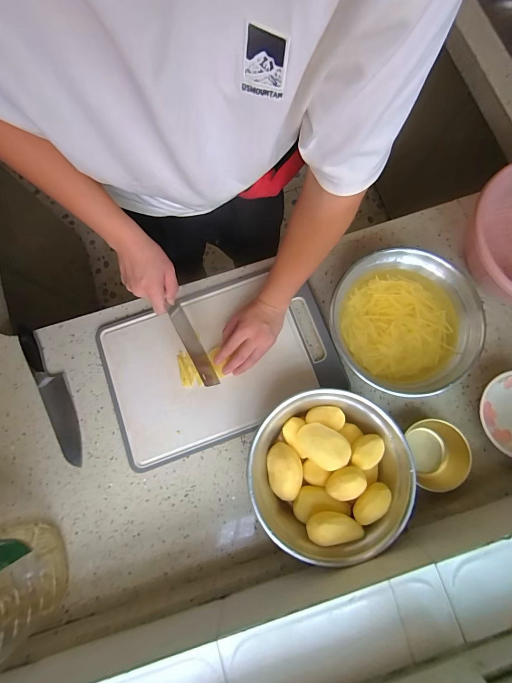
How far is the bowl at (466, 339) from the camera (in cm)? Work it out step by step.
Opposite edges: (329, 323), (486, 323)
Actual span: about 28.2 cm
Span in pixels = 486 - 329 = 157 px
Focal length: about 320 px
Distance = focal length * actual span / span in pixels = 320 * 28.2 / 157 = 57.5 cm
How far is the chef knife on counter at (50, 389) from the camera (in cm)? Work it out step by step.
Opposite edges: (26, 328), (80, 466)
Actual span: about 28.2 cm
Span in pixels = sqrt((80 - 26)^2 + (466 - 328)^2) = 148 px
Distance = focal length * actual span / span in pixels = 320 * 28.2 / 148 = 61.0 cm
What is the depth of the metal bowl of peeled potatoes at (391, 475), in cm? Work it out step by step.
Opposite edges: (330, 389), (330, 567)
Actual span: about 29.6 cm
Span in pixels = 567 - 389 = 178 px
Distance = focal length * actual span / span in pixels = 320 * 29.6 / 178 = 53.2 cm
